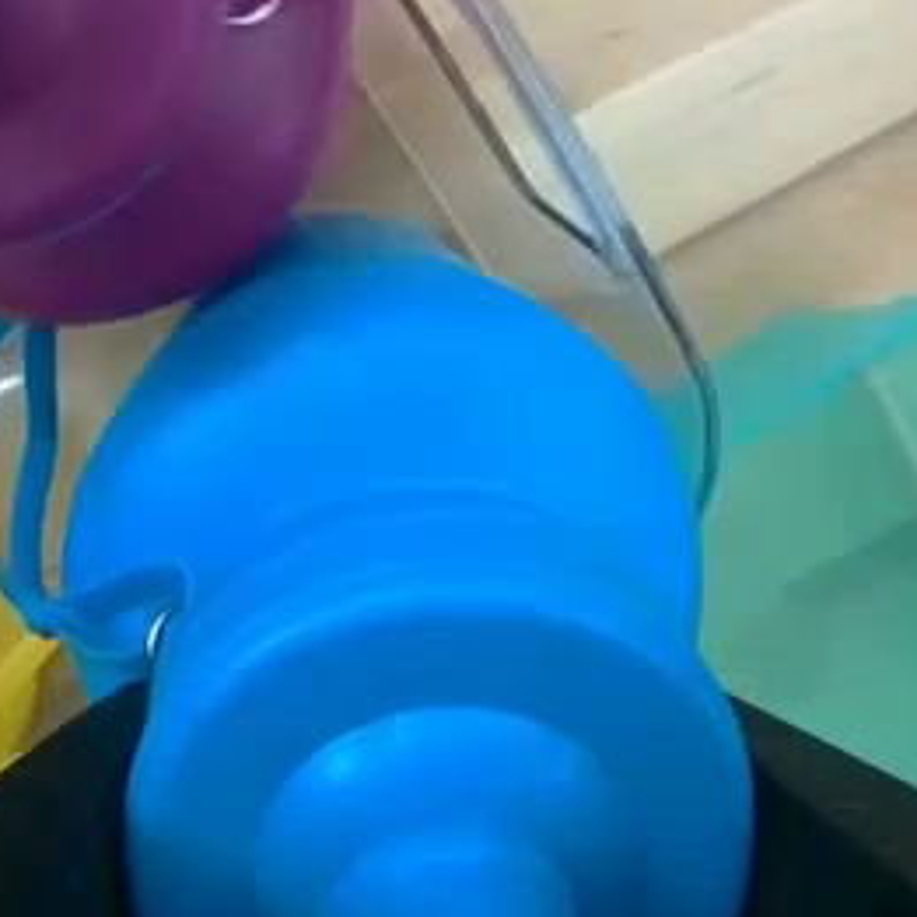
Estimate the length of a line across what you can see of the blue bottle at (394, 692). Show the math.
Real size ≈ 3.9 cm
Opposite edges: (148, 730), (695, 646)
Apparent size = √((695 − 148)² + (730 − 646)²) = 553 px
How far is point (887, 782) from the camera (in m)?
0.082
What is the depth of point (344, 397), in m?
0.110
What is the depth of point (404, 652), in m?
0.076
